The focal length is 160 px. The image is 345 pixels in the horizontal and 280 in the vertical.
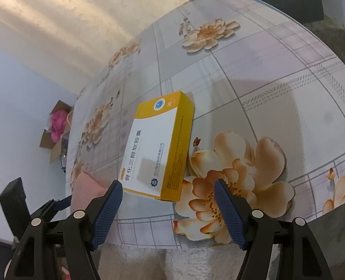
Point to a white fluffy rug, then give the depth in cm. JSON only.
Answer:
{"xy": [190, 269], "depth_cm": 12.4}

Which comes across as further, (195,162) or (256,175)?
(195,162)

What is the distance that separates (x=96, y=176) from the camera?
26.4cm

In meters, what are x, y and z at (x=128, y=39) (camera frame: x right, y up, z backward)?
(-0.302, 0.706, -0.923)

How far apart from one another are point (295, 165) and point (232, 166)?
58 millimetres

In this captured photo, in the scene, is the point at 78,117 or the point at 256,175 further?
the point at 78,117

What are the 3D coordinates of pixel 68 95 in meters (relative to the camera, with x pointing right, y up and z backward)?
(-0.822, 0.361, -1.028)

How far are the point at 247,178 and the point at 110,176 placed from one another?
0.663ft

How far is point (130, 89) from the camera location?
11.91 inches

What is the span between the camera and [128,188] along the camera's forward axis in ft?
0.506

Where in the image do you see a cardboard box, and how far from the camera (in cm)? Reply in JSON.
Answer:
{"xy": [57, 128], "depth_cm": 105.8}

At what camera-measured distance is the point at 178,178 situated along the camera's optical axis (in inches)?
5.89

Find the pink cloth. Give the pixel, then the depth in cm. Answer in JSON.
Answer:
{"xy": [85, 190], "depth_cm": 23.1}

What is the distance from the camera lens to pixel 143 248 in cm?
15.5

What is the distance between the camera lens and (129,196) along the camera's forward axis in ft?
0.639

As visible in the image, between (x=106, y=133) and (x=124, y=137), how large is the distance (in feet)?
0.227

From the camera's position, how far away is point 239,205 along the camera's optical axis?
80 millimetres

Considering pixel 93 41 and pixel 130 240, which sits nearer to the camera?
pixel 130 240

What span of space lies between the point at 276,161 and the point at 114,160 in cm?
22.6

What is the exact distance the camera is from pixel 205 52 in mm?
214
